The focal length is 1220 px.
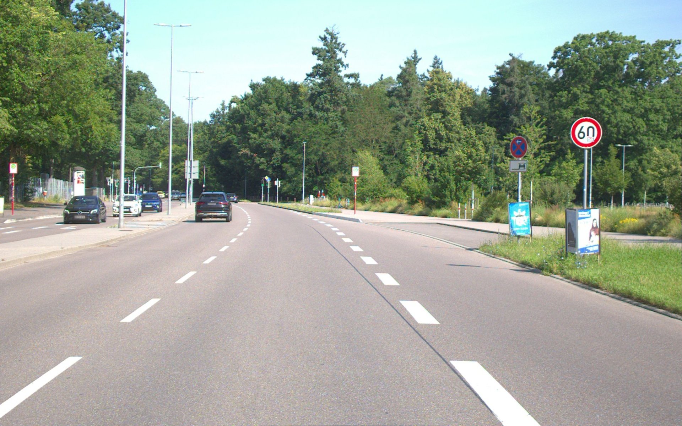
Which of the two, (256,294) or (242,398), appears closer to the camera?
(242,398)

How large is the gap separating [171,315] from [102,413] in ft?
21.1

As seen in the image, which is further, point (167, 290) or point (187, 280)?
point (187, 280)

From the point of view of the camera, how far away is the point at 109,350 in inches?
457

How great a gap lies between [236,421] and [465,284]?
12772 mm

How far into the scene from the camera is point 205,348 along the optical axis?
11.9 meters

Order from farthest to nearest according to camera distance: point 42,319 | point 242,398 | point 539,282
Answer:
1. point 539,282
2. point 42,319
3. point 242,398

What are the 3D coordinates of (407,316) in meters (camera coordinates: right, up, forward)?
(0.85, -1.32, 15.02)

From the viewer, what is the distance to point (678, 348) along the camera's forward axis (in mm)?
12478

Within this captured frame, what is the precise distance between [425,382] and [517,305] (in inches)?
292

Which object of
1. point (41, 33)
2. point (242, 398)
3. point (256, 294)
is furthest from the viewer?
point (41, 33)

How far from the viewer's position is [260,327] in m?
13.7

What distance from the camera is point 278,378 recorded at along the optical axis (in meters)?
9.92

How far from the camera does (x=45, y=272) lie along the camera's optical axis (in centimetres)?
2233

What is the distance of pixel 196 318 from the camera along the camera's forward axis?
14650 mm

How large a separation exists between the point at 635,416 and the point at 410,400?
163 cm

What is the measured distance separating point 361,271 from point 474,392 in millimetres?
13947

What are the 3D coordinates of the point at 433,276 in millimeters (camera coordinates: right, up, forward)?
(1767, -1254, 22662)

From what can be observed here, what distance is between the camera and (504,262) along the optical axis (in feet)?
90.7

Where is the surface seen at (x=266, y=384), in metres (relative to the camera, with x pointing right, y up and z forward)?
(-0.58, -1.40, 9.74)

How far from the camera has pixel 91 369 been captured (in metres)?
10.5

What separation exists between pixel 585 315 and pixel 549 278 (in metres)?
6.78

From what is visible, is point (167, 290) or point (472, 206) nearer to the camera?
point (167, 290)
